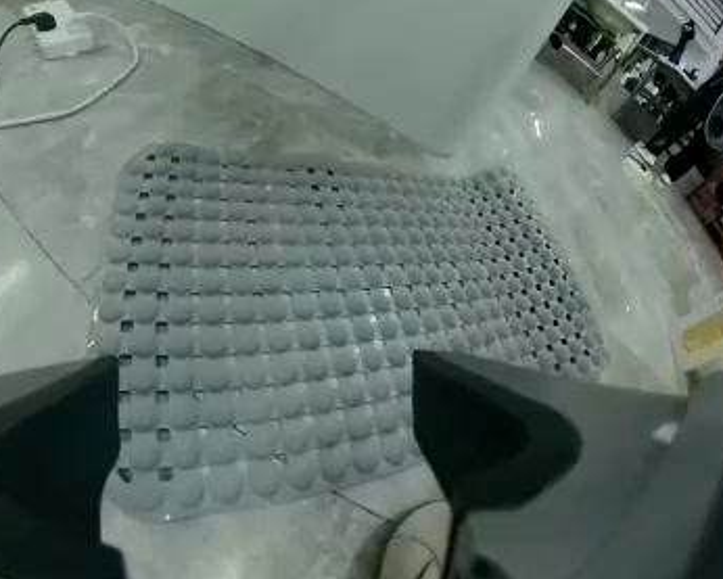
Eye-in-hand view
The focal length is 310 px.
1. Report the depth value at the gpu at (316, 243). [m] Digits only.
no gpu visible
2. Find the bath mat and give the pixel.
(308, 295)
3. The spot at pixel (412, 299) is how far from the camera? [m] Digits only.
0.368
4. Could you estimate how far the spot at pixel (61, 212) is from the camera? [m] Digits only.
0.211
